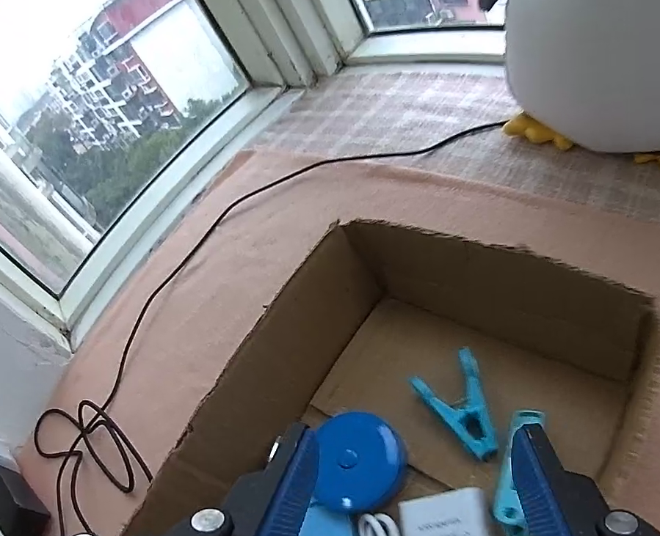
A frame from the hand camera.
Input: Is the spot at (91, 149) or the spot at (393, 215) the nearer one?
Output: Closer: the spot at (393, 215)
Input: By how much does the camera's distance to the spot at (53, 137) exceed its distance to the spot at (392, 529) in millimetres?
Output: Close to 252 mm.
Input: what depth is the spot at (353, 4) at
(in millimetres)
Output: I'd say 495 mm.
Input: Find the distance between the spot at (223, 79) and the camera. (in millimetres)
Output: Maybe 540 mm.
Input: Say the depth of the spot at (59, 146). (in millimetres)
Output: It's 430 mm away.
